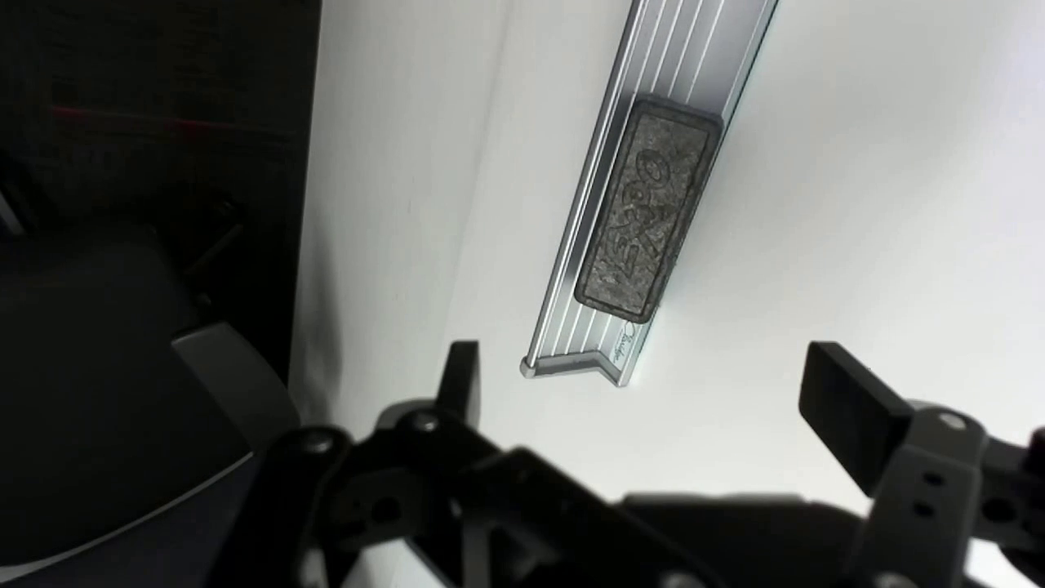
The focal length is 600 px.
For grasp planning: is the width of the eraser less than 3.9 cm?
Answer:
nope
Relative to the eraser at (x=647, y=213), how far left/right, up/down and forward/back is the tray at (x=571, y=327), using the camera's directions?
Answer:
4 cm to the left, 7 cm down, 7 cm forward
